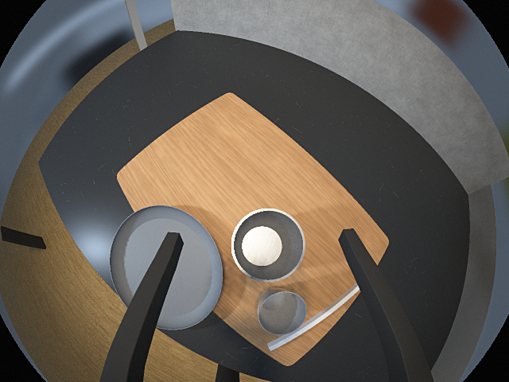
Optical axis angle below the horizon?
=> About 70 deg.
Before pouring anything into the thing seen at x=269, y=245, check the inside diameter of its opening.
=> About 0.098m.
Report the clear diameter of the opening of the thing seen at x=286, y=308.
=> About 0.069m.
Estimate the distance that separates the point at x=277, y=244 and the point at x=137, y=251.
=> About 0.279m.
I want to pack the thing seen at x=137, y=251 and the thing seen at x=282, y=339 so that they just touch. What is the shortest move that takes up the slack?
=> About 0.131m.
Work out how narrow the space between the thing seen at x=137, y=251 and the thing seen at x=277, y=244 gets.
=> About 0.029m.
